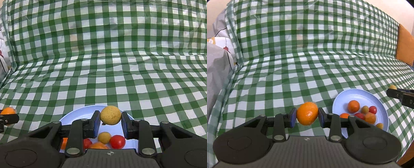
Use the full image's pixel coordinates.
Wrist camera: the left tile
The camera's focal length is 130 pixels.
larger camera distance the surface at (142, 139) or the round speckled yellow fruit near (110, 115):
round speckled yellow fruit near (110, 115)
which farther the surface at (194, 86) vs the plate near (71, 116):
surface at (194, 86)
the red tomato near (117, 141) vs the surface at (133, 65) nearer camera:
red tomato near (117, 141)
